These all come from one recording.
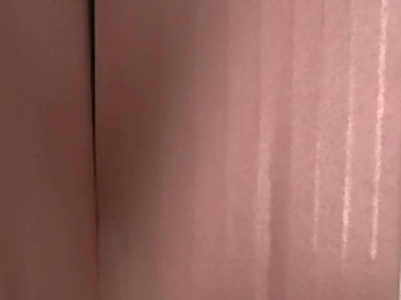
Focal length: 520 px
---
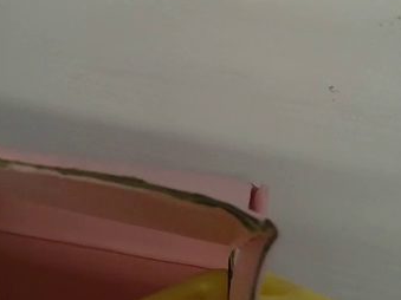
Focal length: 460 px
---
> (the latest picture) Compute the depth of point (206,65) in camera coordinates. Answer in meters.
Roughly 0.254 m from the viewpoint.
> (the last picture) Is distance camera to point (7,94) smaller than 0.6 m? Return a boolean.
true
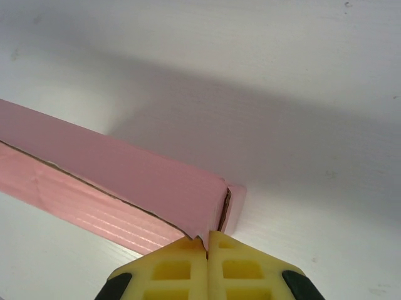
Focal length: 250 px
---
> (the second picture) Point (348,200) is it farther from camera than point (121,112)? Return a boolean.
false
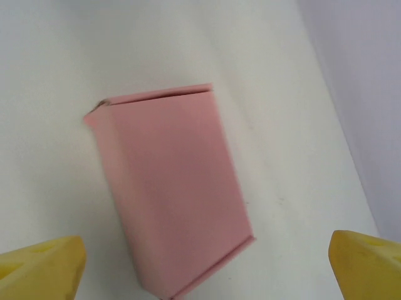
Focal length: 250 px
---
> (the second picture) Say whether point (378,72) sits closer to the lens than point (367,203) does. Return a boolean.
false
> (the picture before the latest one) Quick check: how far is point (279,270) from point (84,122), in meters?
Approximately 0.245 m.
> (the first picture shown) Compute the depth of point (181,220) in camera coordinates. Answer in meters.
It's about 0.065 m away.
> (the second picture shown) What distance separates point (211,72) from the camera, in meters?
Depth: 0.251 m.
